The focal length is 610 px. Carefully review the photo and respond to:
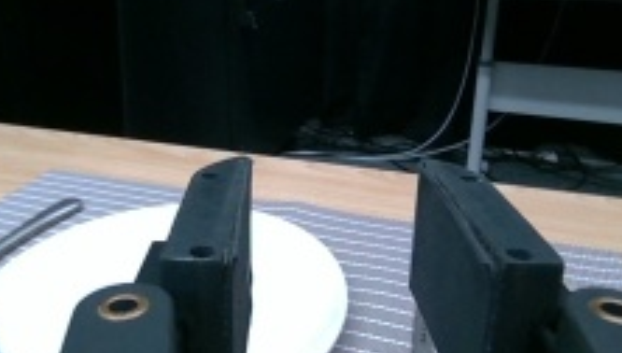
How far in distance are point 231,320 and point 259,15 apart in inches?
64.58

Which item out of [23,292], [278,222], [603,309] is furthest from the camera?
[278,222]

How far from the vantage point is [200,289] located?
73 millimetres

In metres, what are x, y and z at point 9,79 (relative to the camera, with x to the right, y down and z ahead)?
(-0.721, -0.231, 1.416)

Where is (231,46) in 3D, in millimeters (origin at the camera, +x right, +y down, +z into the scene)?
(-204, -330, 1531)

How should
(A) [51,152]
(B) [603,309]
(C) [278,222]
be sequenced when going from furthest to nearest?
(A) [51,152]
(C) [278,222]
(B) [603,309]

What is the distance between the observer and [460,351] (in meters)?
0.085

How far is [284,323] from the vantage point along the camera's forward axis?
32.2cm

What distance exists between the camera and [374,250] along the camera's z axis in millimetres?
396

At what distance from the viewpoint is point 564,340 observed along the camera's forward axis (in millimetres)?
70

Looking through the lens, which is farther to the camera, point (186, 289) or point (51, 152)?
point (51, 152)

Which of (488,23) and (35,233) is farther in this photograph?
(488,23)

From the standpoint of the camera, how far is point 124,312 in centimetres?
6.9

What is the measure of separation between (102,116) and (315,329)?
1.315m

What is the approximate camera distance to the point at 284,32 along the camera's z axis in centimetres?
184.9

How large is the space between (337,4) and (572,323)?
6.707 ft

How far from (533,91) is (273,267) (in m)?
1.502

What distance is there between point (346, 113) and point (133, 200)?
5.729 feet

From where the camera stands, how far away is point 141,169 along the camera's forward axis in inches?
20.31

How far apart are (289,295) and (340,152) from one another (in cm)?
173.9

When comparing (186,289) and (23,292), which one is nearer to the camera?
(186,289)

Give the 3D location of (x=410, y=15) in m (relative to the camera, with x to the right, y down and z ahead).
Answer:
(0.313, -0.513, 1.949)

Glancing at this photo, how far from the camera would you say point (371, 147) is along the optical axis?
2.092m
